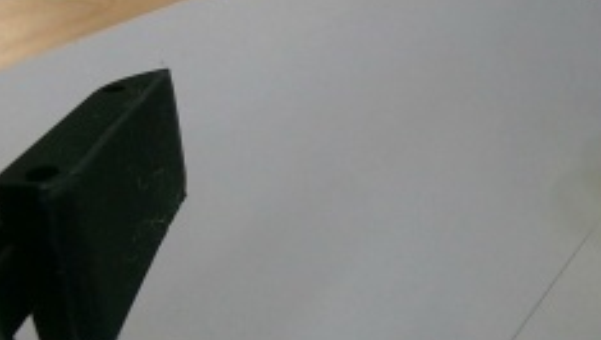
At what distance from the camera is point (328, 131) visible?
32.7 cm

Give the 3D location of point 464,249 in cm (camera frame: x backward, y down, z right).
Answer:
(-28.1, 4.1, 8.5)

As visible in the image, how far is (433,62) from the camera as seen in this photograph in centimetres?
38.1

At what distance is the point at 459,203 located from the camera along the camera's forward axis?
301 mm

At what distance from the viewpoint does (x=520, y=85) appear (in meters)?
0.38

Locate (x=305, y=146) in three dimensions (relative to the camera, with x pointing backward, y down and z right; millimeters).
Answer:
(-317, -13, 4)

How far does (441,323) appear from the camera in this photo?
25.3cm

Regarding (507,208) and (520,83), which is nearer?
(507,208)

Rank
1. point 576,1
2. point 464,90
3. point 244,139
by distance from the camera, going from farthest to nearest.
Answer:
point 576,1 > point 464,90 > point 244,139

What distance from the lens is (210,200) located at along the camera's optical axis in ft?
0.94

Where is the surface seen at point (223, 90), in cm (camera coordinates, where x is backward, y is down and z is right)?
(-34.1, -4.8, -4.5)

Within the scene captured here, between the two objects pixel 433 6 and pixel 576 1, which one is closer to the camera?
pixel 433 6

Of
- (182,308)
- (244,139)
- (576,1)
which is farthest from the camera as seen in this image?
(576,1)

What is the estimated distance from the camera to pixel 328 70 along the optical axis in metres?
0.36

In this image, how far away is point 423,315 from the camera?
0.836 feet

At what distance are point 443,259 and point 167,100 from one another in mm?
210

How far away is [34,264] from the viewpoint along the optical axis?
0.244 ft

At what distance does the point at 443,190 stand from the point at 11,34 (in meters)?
0.30

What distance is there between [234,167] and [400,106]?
11.5 centimetres

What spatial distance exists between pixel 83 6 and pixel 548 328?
1.227 ft

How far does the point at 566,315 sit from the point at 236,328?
15.8 centimetres

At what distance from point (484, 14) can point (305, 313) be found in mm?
300
